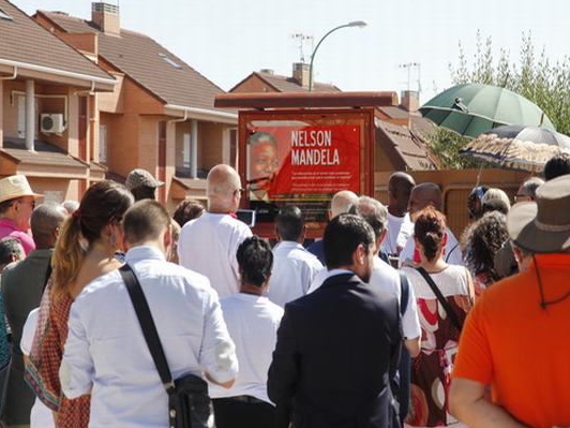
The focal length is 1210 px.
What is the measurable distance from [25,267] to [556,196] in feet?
12.7

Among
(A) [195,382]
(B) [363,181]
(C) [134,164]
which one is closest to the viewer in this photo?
(A) [195,382]

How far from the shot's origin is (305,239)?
535 inches

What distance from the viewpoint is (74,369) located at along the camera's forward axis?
525cm

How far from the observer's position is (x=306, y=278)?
27.0 feet

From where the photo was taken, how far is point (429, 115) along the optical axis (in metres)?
14.3

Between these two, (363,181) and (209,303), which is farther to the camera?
(363,181)

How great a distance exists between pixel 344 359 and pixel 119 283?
1156mm

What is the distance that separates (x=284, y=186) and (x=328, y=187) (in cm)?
53

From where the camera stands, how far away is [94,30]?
168ft

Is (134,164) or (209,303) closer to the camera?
(209,303)

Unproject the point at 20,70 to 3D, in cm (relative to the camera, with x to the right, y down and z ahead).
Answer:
(-782, -425, 3605)

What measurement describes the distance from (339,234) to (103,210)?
1.15m

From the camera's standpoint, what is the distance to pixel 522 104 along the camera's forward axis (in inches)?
581

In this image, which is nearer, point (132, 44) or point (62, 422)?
point (62, 422)

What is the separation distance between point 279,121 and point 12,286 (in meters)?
7.19

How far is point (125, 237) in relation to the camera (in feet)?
17.8

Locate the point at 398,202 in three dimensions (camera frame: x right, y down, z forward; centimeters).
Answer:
(97, -10, 1040)

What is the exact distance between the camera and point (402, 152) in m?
50.5

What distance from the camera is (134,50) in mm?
52264

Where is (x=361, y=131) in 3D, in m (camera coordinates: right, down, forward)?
(0.87, -0.94, 13.81)

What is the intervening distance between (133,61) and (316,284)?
44.6 metres

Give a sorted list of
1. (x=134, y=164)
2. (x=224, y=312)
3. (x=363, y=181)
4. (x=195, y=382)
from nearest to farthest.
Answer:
(x=195, y=382)
(x=224, y=312)
(x=363, y=181)
(x=134, y=164)
